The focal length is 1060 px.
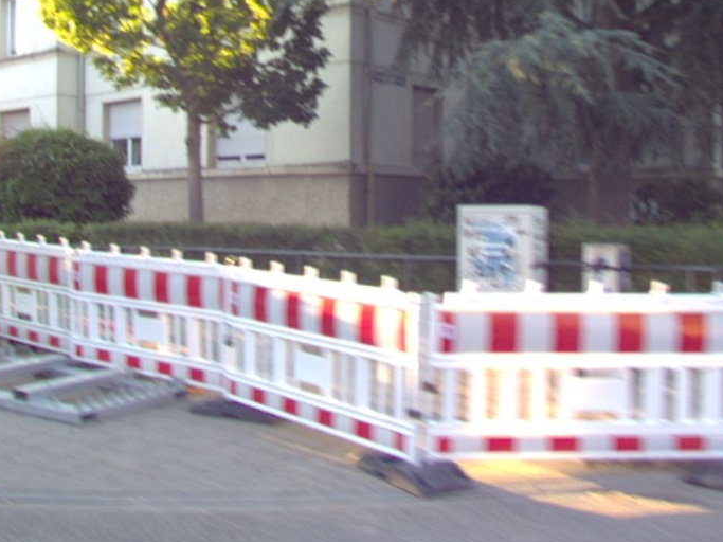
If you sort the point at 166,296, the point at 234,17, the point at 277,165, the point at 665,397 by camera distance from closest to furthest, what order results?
the point at 166,296
the point at 665,397
the point at 234,17
the point at 277,165

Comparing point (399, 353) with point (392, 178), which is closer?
point (399, 353)

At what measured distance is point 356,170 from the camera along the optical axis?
65.8ft

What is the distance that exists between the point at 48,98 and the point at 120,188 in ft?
25.7

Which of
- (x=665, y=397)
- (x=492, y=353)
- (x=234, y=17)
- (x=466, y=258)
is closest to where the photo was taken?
(x=492, y=353)

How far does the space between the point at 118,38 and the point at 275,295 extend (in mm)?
8759

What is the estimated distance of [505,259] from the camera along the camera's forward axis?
1002cm

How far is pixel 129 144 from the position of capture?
24332 mm

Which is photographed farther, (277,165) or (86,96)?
(86,96)

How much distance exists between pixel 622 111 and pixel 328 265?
4.74 metres

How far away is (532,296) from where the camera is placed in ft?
32.4

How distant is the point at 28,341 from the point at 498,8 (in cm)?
952

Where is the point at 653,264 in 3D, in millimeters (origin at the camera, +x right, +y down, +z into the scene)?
(2594, -71, 9779)

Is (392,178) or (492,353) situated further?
(392,178)

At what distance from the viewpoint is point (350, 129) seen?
1999 centimetres

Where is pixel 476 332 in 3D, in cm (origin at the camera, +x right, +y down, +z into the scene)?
(67, 35, 634)

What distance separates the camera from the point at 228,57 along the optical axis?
1491 cm

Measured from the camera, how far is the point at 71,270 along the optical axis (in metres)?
9.08

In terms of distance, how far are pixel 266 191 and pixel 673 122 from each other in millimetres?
8806

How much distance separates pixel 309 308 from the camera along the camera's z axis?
279 inches

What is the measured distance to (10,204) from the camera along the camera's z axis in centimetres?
1738

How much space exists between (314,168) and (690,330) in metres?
14.3

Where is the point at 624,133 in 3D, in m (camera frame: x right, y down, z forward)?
(3.61, -1.87, 15.01)
